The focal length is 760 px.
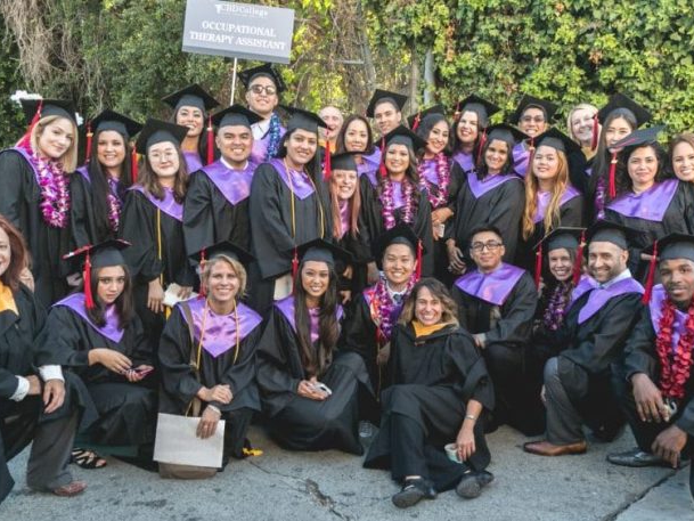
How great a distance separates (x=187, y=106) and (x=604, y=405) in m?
3.55

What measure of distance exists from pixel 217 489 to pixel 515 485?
1.57m

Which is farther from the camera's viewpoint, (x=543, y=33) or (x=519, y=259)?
(x=543, y=33)

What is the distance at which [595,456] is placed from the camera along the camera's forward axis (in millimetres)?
4470

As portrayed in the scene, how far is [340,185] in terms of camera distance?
5.43 metres

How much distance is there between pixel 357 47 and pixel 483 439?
872 centimetres

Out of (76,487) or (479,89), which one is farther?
(479,89)

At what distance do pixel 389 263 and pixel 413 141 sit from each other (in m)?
1.19

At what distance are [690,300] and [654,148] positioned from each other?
5.02ft

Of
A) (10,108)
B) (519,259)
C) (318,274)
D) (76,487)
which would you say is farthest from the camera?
(10,108)

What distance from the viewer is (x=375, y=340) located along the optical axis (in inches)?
194

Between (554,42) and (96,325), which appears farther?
(554,42)

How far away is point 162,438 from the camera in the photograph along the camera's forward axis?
13.1 feet

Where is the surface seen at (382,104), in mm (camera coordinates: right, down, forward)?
(291, -1291, 6293)

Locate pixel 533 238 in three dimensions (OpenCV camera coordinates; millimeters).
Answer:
(1345, -156, 5515)

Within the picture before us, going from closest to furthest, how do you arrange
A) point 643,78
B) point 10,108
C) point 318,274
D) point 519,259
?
point 318,274
point 519,259
point 643,78
point 10,108

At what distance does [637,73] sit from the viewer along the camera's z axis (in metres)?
7.47

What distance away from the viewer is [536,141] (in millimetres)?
5641

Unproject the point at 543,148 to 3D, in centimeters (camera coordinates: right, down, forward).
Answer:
(139, -79, 543)

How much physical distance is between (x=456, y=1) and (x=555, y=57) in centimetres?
136

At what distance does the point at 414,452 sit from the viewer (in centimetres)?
394

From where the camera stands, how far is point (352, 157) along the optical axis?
5.48 meters

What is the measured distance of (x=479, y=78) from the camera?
8524 millimetres
